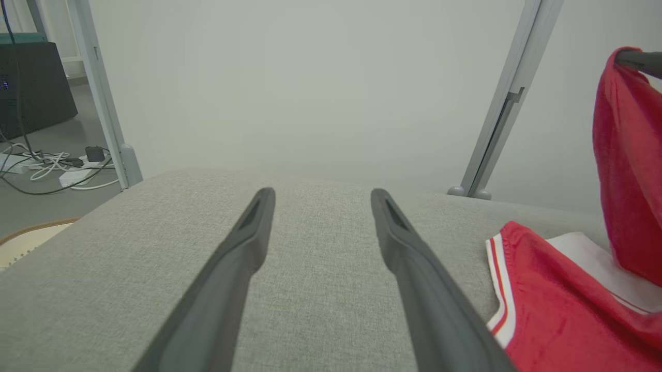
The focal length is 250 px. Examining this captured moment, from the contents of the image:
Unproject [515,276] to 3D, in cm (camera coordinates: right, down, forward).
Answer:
(16.8, 8.6, 22.4)

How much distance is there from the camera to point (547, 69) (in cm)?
51.0

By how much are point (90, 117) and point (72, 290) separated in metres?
1.995

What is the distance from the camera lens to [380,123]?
0.619m

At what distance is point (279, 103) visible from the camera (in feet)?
2.066

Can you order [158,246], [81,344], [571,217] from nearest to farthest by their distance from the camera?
[81,344] < [158,246] < [571,217]

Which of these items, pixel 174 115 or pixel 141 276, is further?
pixel 174 115

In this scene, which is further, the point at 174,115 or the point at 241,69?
the point at 174,115

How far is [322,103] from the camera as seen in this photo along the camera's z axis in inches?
24.20

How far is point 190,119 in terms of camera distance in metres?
0.687

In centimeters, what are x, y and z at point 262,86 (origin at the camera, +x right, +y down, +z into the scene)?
(-16.1, -23.2, 61.5)

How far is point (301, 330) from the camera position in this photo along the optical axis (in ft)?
0.613

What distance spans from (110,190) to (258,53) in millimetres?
854

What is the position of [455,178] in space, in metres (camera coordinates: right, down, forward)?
(0.332, -0.007, 0.661)

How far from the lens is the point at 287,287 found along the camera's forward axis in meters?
0.218

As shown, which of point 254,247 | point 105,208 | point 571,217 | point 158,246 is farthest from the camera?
point 571,217

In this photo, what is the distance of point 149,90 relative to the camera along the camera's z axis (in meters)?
0.660

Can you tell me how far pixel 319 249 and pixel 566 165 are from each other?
68.7cm

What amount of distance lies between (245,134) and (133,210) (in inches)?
16.17

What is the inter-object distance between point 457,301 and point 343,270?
0.605 ft

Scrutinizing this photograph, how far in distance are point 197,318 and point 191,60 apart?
2.314 feet

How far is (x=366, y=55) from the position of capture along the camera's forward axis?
21.65 inches

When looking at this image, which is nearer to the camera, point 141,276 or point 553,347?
point 553,347
